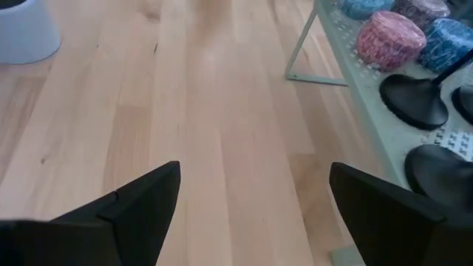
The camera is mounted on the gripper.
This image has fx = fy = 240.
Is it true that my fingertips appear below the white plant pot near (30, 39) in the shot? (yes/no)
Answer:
Yes.
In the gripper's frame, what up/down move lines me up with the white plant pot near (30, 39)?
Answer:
Shift 59mm up.
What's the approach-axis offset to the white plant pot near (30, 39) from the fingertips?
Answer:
The white plant pot near (30, 39) is 240mm ahead.
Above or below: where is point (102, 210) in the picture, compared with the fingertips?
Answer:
In the picture, point (102, 210) is below the fingertips.
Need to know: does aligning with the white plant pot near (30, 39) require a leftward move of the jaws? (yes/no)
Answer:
Yes
